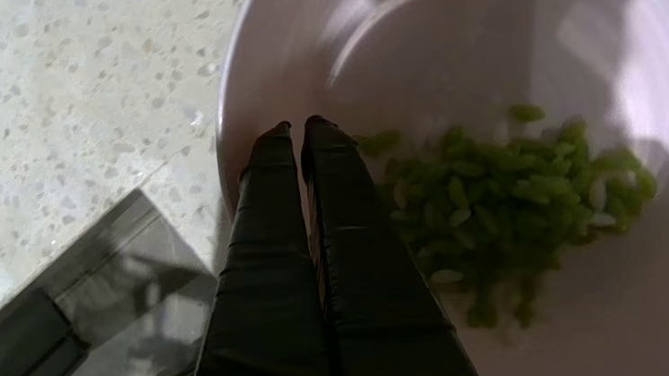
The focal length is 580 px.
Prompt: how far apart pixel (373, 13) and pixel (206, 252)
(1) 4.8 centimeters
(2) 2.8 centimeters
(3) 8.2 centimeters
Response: 3

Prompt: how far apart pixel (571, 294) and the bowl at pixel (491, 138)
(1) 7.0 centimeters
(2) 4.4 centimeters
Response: 2

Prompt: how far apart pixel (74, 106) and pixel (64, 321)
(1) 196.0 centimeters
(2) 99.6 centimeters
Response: 2

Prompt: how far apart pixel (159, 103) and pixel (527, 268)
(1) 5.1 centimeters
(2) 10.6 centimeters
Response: 2

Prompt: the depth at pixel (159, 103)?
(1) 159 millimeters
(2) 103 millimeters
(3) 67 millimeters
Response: 1

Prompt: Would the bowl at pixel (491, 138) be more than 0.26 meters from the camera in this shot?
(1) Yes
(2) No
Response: 2

